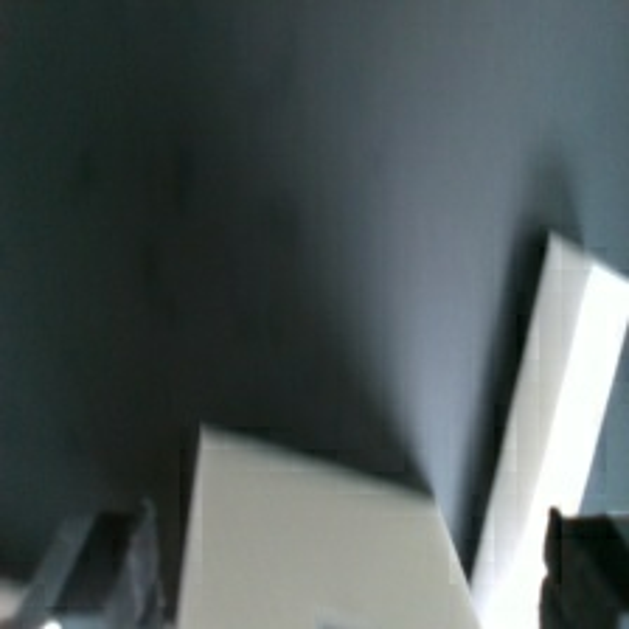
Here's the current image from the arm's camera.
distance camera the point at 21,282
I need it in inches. About 7.3 in from the camera.
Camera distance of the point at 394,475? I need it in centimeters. I'd say 22.4 cm.
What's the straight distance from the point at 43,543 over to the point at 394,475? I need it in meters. 0.168 m
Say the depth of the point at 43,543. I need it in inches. The camera is 8.2 in from the point at 43,543.
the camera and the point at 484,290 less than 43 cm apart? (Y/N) Y
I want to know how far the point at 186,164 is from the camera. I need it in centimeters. Approximately 18.6 cm.
